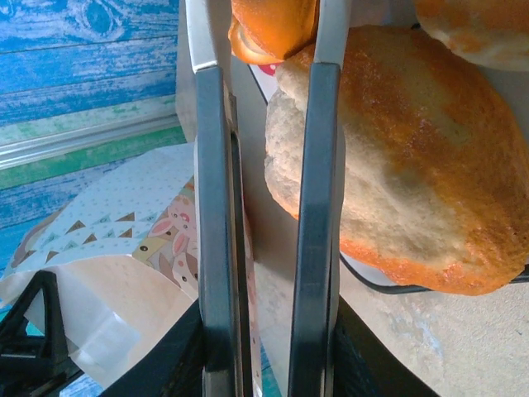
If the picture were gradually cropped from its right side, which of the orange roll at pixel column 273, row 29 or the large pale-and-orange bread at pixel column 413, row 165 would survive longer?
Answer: the orange roll
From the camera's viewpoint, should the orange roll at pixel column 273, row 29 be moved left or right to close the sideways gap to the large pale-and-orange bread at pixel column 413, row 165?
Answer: right
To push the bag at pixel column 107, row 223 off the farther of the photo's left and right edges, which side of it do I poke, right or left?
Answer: left
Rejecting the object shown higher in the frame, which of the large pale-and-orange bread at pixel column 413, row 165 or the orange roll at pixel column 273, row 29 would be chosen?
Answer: the large pale-and-orange bread
